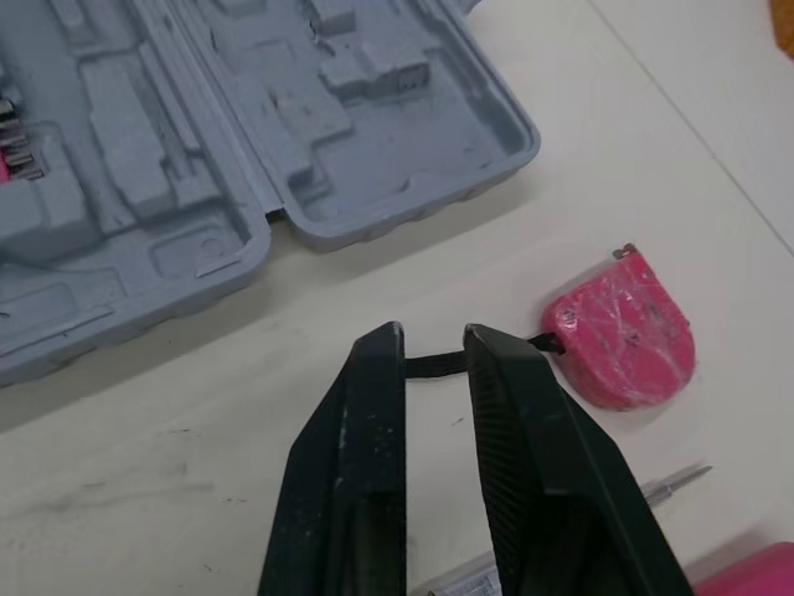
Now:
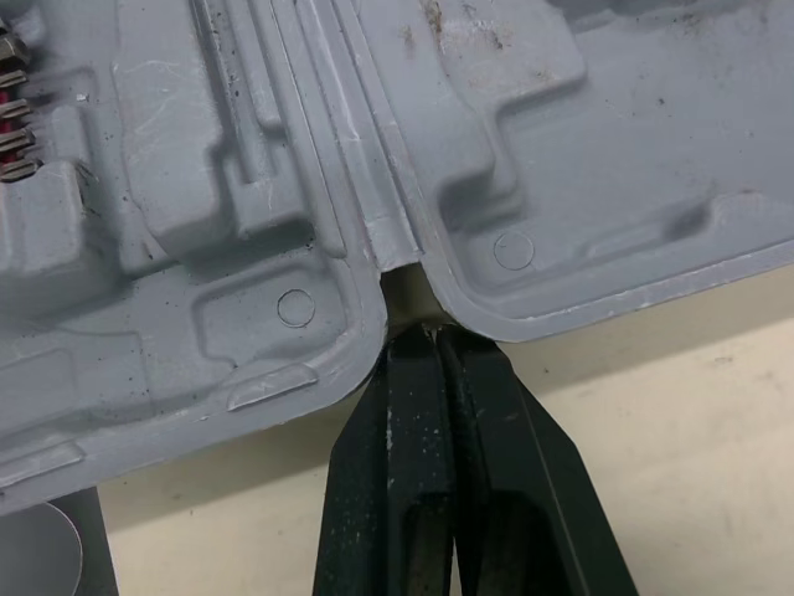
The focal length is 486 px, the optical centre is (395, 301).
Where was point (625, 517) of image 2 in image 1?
[209, 419]
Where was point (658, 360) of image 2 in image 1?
[229, 331]
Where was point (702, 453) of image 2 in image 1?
[254, 378]
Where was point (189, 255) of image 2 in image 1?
moved
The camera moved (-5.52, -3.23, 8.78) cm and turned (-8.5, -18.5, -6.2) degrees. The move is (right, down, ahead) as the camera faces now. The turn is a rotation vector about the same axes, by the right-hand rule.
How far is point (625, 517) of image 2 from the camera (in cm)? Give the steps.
In image 1: (209, 419)
Lens distortion: small
With the camera's turn undone = (209, 419) rotated by (8.5, 18.5, 6.2) degrees = (370, 328)
Disparity in x = 370 - 625 = -255 px
Pixels from centre = 370 - 395 = -25 px
Depth = (focal length * move right - pixels from centre * move ahead) / disparity = (486 * (-5.52) - (-25) * 8.78) / (-255) = (-2682.72 - (-219.5)) / (-255) = -2463.22 / (-255) = 9.7 cm
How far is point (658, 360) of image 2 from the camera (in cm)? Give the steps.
In image 1: (229, 331)
Lens distortion: small
With the camera's turn undone = (229, 331) rotated by (8.5, 18.5, 6.2) degrees = (393, 250)
Disparity in x = 393 - 658 = -265 px
Pixels from centre = 393 - 395 = -2 px
Depth = (focal length * move right - pixels from centre * move ahead) / disparity = (486 * (-5.52) - (-2) * 8.78) / (-265) = (-2682.72 - (-17.56)) / (-265) = -2665.16 / (-265) = 10.1 cm
